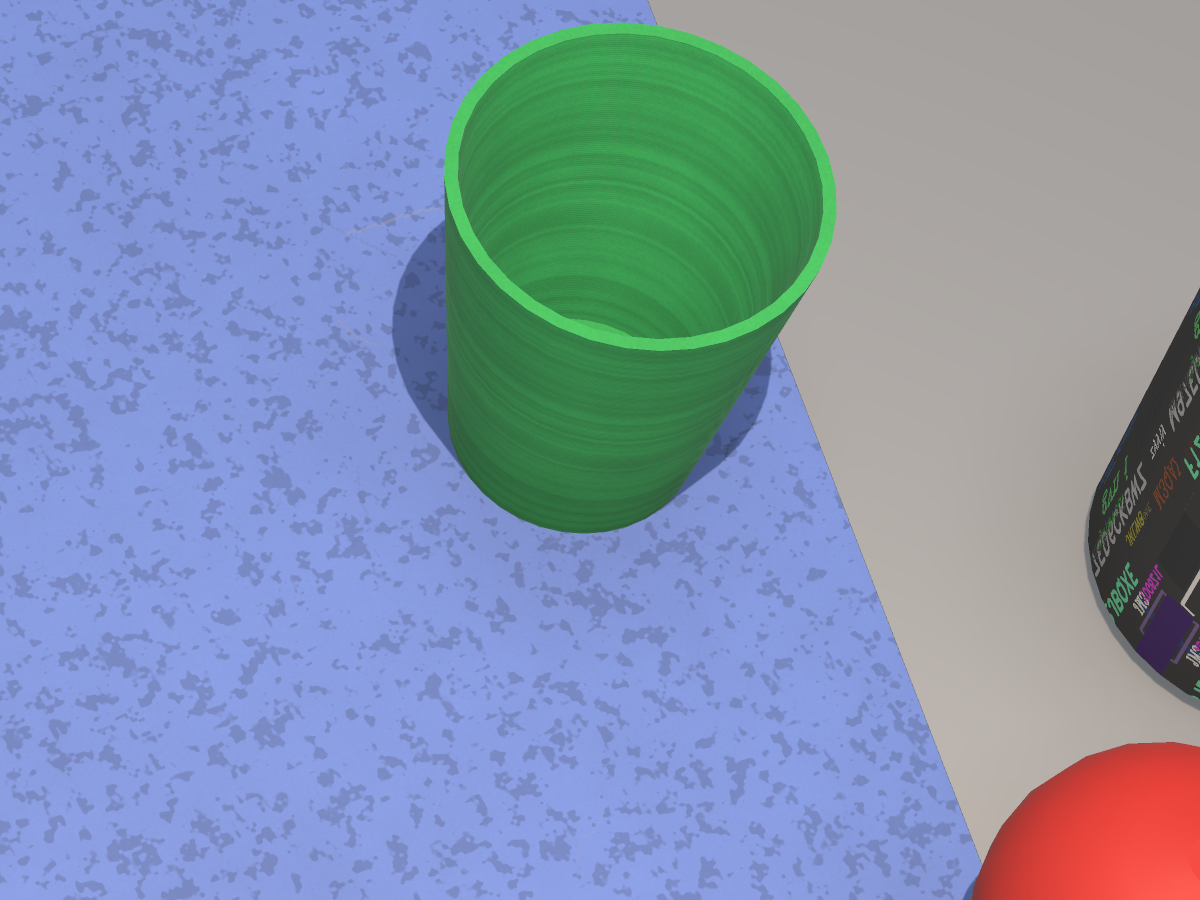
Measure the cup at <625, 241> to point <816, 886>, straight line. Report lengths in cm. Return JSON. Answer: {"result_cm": 15.9}
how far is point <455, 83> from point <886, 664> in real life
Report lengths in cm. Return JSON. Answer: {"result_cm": 18.8}
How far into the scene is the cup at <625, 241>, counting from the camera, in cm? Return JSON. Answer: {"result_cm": 91.4}
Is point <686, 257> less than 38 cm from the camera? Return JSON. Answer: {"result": false}
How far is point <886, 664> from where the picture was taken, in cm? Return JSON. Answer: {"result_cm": 90.5}
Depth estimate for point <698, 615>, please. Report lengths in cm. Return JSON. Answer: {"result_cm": 90.4}
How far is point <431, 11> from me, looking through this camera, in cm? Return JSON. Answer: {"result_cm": 98.3}
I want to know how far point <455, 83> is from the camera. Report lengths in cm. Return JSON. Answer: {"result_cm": 97.3}
